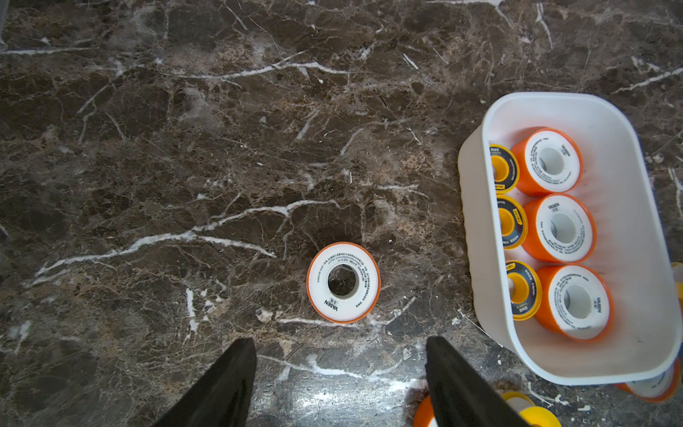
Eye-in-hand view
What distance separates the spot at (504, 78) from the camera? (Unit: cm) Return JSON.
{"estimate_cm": 31.5}
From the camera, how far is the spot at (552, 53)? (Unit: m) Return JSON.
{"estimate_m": 0.329}
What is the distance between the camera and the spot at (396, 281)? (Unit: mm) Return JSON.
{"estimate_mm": 259}
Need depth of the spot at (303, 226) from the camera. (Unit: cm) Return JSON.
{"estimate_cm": 26.1}
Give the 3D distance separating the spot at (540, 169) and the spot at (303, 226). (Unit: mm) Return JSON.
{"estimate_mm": 269}
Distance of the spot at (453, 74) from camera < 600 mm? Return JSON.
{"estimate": true}
